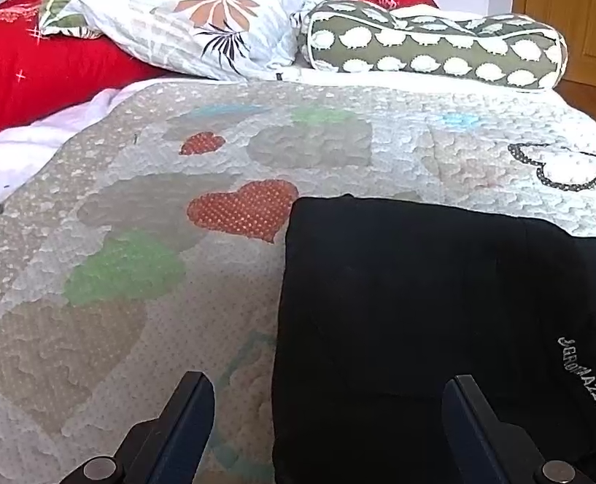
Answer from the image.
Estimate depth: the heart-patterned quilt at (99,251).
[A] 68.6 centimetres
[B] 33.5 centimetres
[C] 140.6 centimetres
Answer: [B]
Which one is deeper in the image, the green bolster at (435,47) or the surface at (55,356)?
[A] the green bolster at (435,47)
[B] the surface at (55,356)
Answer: [A]
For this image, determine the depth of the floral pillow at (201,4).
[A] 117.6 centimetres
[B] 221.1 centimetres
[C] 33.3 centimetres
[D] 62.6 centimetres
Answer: [D]
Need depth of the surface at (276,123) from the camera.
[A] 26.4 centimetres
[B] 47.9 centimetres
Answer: [B]
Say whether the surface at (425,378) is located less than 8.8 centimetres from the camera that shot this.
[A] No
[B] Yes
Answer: [A]
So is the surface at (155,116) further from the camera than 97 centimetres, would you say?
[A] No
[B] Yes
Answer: [A]
